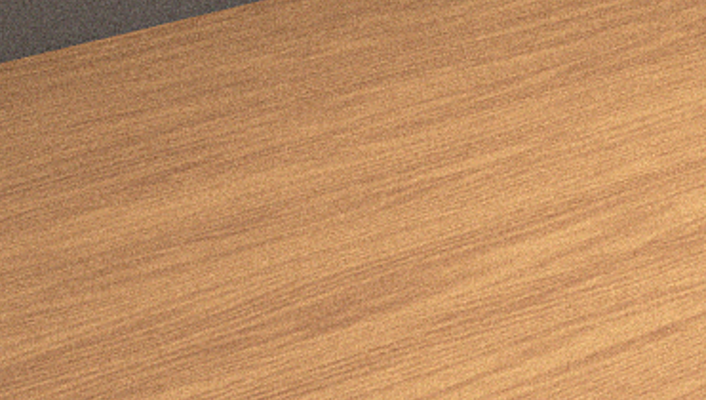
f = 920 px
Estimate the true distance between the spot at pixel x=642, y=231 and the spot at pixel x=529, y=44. 18.7 cm
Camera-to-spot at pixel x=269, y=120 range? 56.7 cm
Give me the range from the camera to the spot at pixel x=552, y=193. 51.9 cm
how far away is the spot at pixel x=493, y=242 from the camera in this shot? 48.7 cm
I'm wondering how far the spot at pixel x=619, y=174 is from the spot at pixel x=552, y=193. 4.2 cm
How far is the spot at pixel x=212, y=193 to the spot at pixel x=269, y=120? 7.6 cm
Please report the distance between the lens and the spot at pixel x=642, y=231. 49.7 cm
